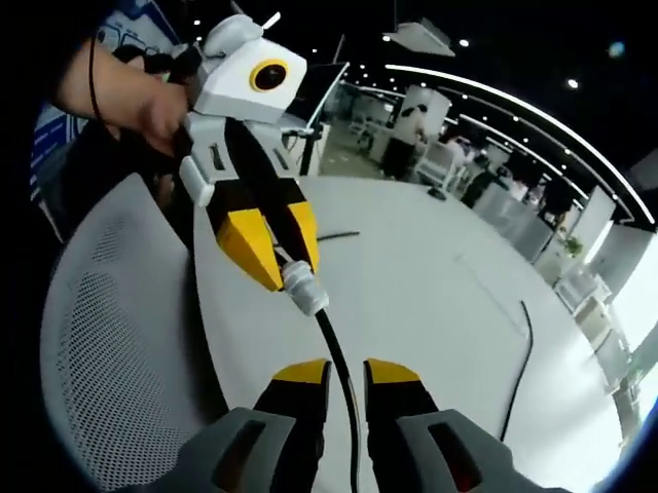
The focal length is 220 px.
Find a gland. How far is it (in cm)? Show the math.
Position in the image: (306, 290)
Edge pixels: (287, 263), (318, 312)
Apparent size = √((318 − 287)² + (312 − 263)²) = 58 px
Actual size ≈ 3.0 cm
Depth = focal length × actual size / apparent size = 220 × 3.0 / 58 = 11.4 cm
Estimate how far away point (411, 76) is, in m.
3.521
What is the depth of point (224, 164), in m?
0.105
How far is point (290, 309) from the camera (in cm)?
28.8
